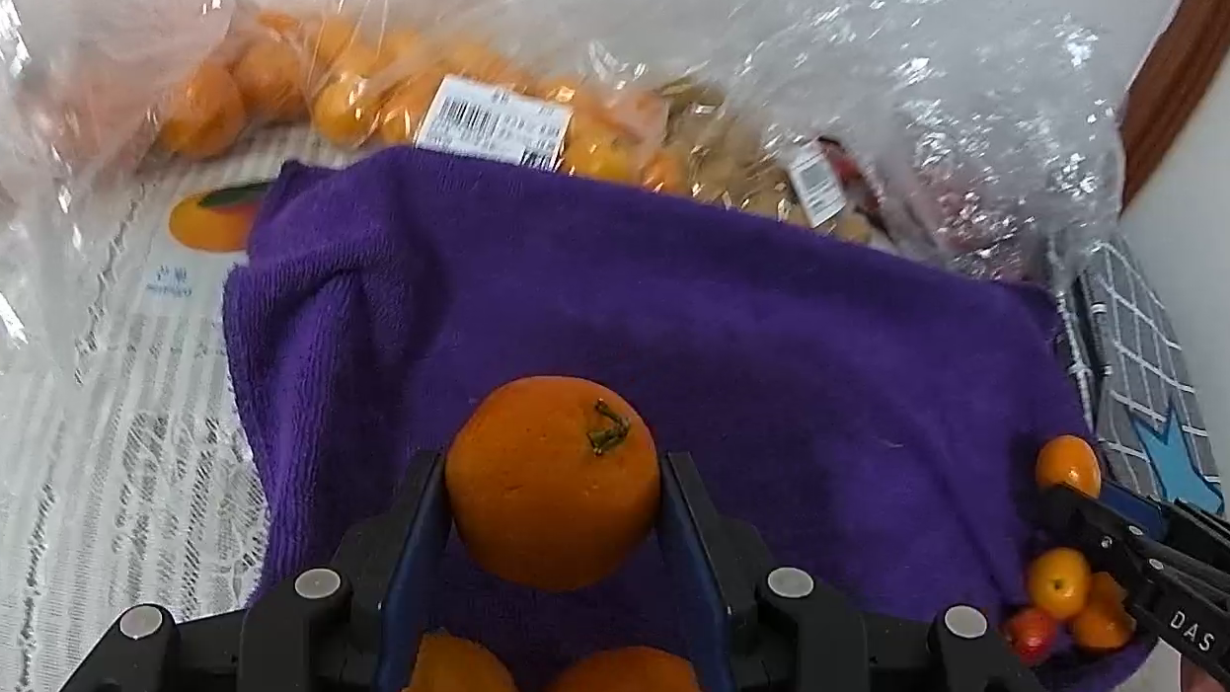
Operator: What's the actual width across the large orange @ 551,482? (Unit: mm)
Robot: About 40 mm
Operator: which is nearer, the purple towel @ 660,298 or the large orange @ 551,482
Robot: The large orange
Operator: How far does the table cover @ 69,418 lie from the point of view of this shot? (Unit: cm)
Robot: About 13.4 cm
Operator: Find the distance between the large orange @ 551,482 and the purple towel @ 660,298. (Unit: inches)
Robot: About 5.3 in
